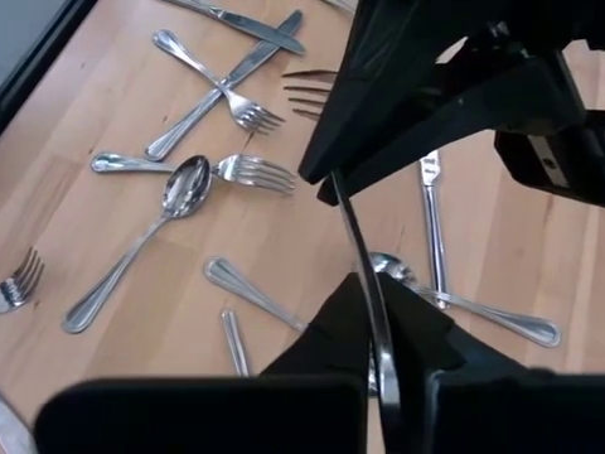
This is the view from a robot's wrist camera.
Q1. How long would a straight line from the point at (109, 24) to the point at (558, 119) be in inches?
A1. roughly 18.8 in

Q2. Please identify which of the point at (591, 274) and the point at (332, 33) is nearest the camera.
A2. the point at (591, 274)

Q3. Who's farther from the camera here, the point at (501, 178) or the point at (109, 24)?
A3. the point at (109, 24)

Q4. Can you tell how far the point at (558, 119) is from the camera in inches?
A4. roughly 5.2 in

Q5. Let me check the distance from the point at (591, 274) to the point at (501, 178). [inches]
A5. roughly 4.5 in

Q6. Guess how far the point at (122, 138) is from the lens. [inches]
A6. roughly 16.0 in

